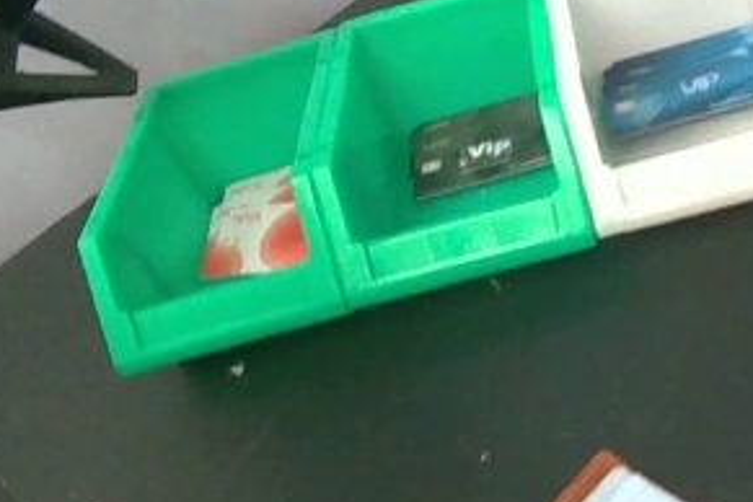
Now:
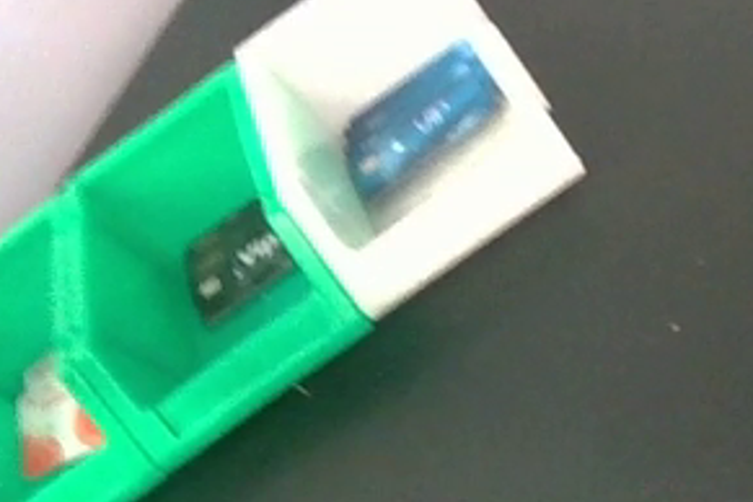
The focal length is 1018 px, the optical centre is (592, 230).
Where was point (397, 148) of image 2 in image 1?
[657, 101]
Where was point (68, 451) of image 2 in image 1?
[248, 266]
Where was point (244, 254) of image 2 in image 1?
[473, 149]
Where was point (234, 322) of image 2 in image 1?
[447, 202]
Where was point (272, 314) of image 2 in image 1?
[498, 204]
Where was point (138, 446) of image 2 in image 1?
[336, 272]
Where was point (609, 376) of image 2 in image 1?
out of view
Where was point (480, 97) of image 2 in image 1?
out of view
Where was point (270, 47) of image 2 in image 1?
out of view
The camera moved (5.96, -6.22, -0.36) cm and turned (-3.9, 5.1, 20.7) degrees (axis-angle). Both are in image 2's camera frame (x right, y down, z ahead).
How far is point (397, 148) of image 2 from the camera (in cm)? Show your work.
Match in image 1: (657, 101)
Lens distortion: small
With the camera's turn undone = (657, 101) rotated by (3.9, -5.1, -20.7) degrees = (506, 33)
Shift in y = 33 - 148 = -115 px
Pixels from centre = 33 - 230 = -197 px
Depth = (focal length * move down - pixels from centre * move ahead) / shift = (1018 * (-6.22) - (-197) * (-0.36)) / (-115) = (-6331.96 - 70.92) / (-115) = -6402.88 / (-115) = 55.7 cm
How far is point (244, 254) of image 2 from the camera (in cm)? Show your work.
Match in image 1: (473, 149)
Lens distortion: small
With the camera's turn undone = (473, 149) rotated by (3.9, -5.1, -20.7) degrees = (347, 143)
Shift in y = 143 - 254 = -111 px
Pixels from centre = 143 - 230 = -87 px
Depth = (focal length * move down - pixels from centre * move ahead) / shift = (1018 * (-6.22) - (-87) * (-0.36)) / (-111) = (-6331.96 - 31.32) / (-111) = -6363.28 / (-111) = 57.3 cm
